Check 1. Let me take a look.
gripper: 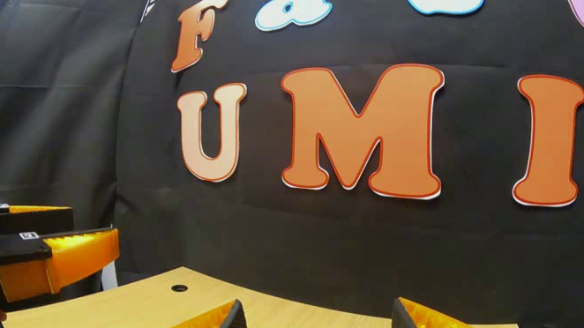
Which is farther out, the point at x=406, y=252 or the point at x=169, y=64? The point at x=169, y=64.
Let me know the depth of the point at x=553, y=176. About 0.284 m.
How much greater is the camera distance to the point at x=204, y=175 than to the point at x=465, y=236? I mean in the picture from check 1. About 0.295 m.
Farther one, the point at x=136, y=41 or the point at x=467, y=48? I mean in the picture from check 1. The point at x=136, y=41.
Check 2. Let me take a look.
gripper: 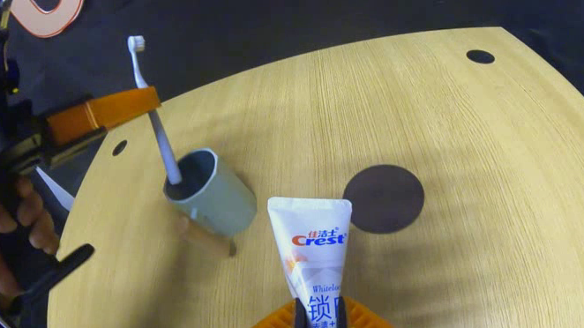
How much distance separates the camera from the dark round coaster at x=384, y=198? About 0.309 m.
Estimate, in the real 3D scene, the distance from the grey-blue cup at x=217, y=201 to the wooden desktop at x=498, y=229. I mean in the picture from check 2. About 0.308 m.
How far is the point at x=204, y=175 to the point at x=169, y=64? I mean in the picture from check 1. About 0.386 m.
